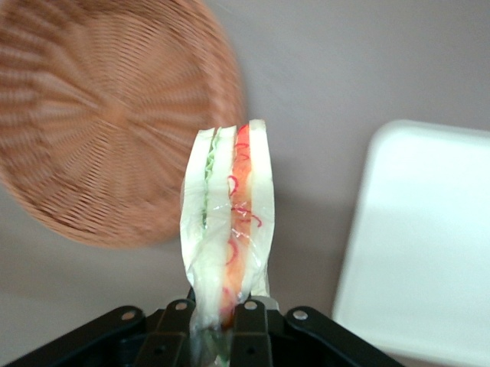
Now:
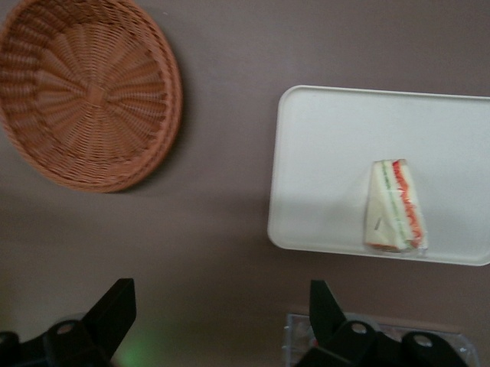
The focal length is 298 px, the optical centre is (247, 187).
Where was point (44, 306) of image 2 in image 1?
out of view
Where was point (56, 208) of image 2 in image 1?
[48, 252]
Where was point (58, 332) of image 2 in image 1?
on the gripper
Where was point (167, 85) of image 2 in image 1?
[216, 106]
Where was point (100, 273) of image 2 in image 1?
hidden
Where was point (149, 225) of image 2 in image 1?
[169, 288]
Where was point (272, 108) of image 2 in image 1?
[359, 149]
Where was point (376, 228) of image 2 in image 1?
out of view
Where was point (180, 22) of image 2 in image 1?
[242, 20]
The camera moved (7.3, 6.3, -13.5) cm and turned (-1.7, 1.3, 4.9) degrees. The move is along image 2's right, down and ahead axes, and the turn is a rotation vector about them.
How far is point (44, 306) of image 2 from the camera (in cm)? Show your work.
Match in image 1: out of view, so can't triangulate
Depth ≈ 58.0 cm
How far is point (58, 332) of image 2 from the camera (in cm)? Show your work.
Match in image 1: it moves with the camera, so can't triangulate
Depth ≈ 10.1 cm
